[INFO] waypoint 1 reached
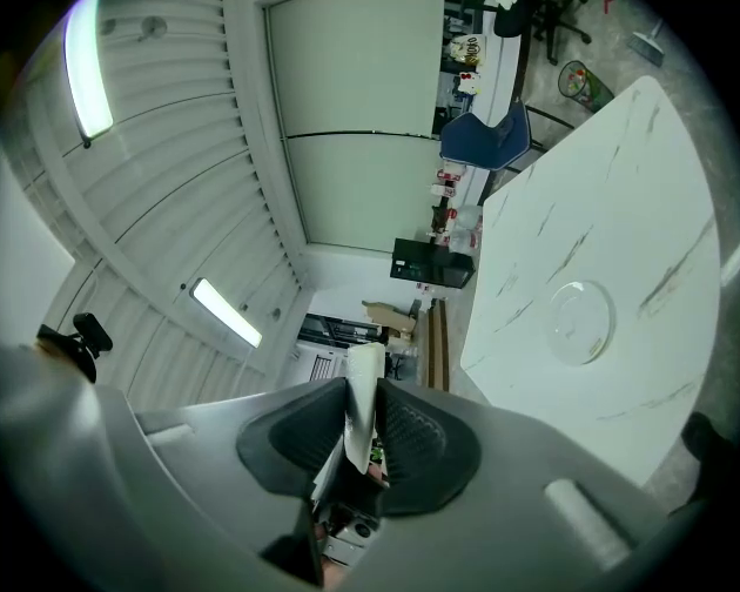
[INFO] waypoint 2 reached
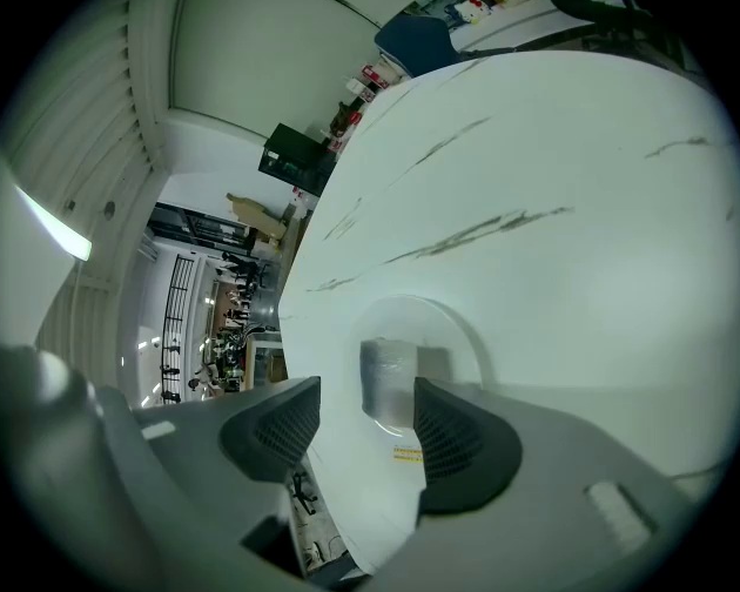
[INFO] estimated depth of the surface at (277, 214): 11 feet
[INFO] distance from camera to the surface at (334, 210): 1 foot
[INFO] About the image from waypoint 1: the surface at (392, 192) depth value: 7 feet
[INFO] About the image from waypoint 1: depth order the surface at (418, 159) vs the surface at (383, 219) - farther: The surface at (383, 219)
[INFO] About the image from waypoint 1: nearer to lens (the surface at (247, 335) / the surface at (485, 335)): The surface at (485, 335)
